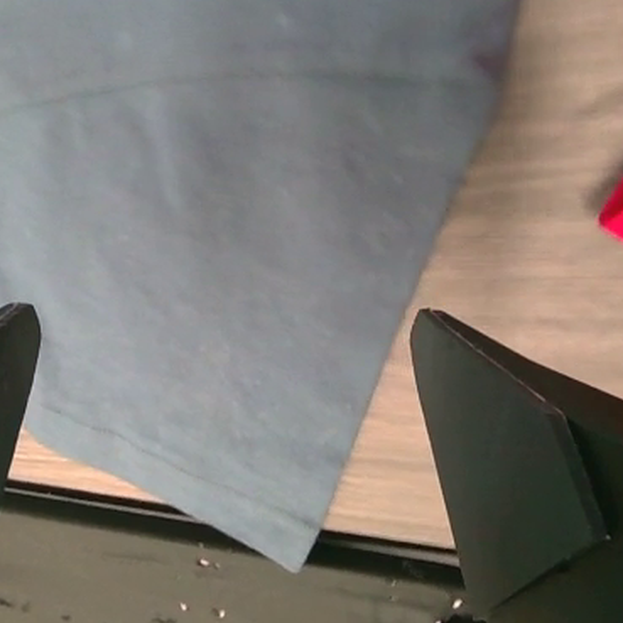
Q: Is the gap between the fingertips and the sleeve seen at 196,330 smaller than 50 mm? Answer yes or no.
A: No
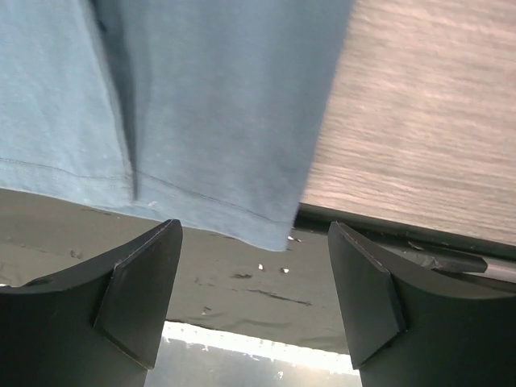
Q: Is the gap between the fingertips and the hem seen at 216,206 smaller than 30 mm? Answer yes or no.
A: No
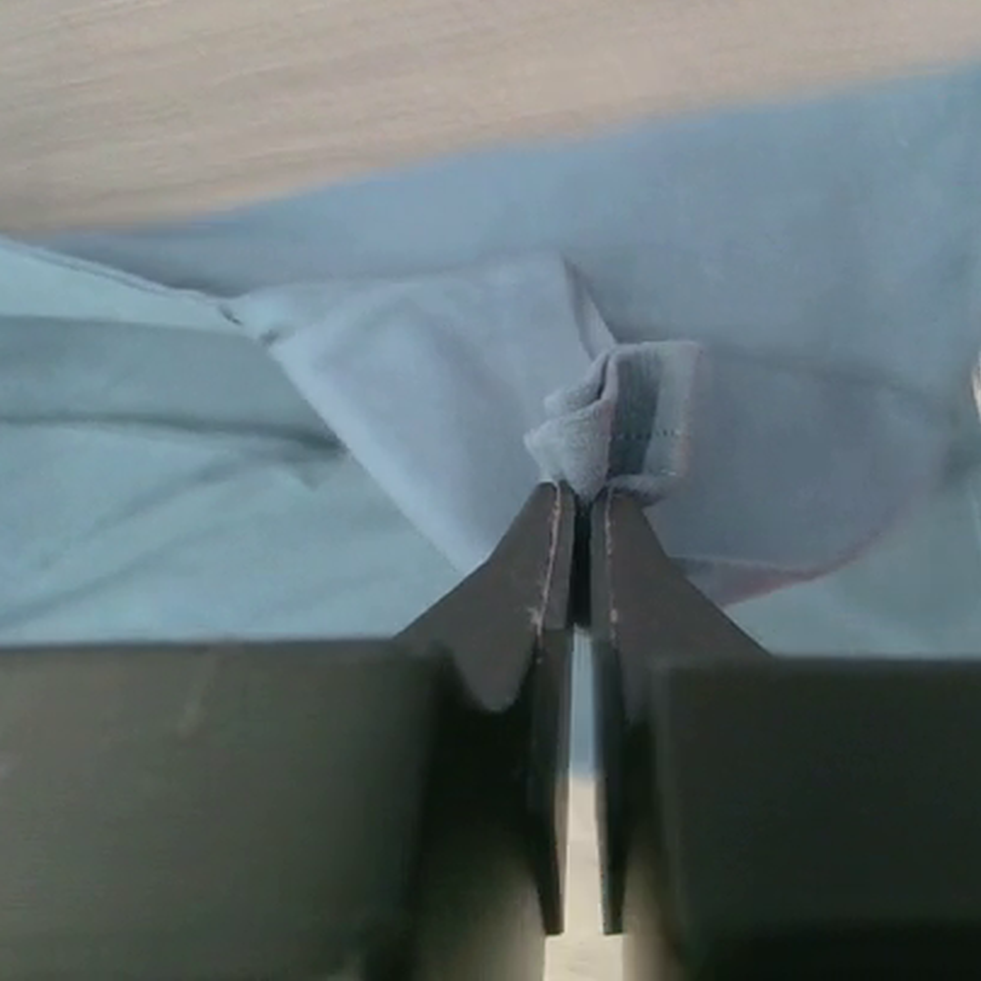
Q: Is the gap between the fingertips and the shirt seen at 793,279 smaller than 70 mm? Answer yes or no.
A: No
